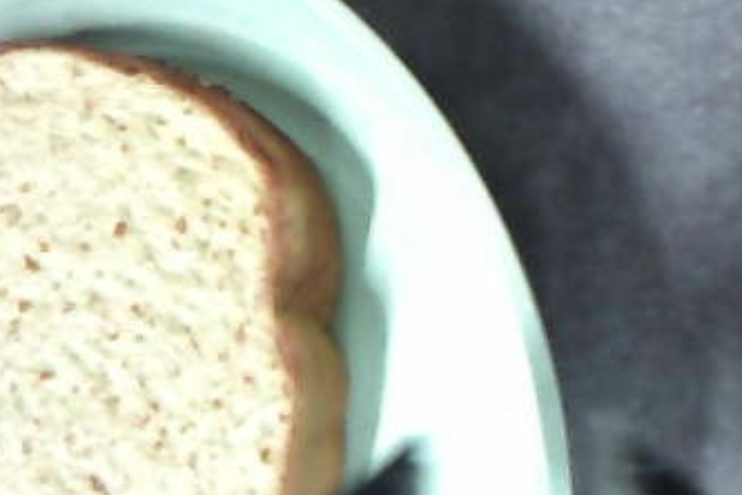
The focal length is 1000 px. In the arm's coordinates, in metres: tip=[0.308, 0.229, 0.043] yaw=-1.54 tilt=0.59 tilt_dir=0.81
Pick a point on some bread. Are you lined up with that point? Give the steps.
Bread: pixel (74, 409)
Where the gripper would land: (543, 453)
Offset right in the picture ≈ -0.092 m
Offset up in the picture ≈ 0.001 m
Picture right, in the arm's axes = (cos(yaw), sin(yaw)) = (cos(-1.54), sin(-1.54)) = (0.031, -1.000)
Picture up, in the arm's axes = (-sin(yaw), cos(yaw)) = (1.000, 0.031)
Move = offset right * picture right + offset up * picture up = -0.092 * (0.031, -1.000) + 0.001 * (1.000, 0.031) = (-0.002, 0.092) m
Target = tip + move = (0.308, 0.229) + (-0.002, 0.092) = (0.306, 0.321) m
Length of the move = sqrt((-0.002)^2 + 0.092^2) = 0.092 m
Lined up (within 0.02 m)? 0.092 >= 0.02, so no
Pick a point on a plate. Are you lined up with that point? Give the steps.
Plate: pixel (437, 331)
Where the gripper would land: (543, 453)
Offset right in the picture ≈ -0.027 m
Offset up in the picture ≈ 0.016 m
Picture right, in the arm's axes = (cos(yaw), sin(yaw)) = (cos(-1.54), sin(-1.54)) = (0.031, -1.000)
Picture up, in the arm's axes = (-sin(yaw), cos(yaw)) = (1.000, 0.031)
Move = offset right * picture right + offset up * picture up = -0.027 * (0.031, -1.000) + 0.016 * (1.000, 0.031) = (0.015, 0.027) m
Target = tip + move = (0.308, 0.229) + (0.015, 0.027) = (0.323, 0.256) m
Length of the move = sqrt(0.015^2 + 0.027^2) = 0.031 m
Lined up (within 0.02 m)? 0.031 >= 0.02, so no
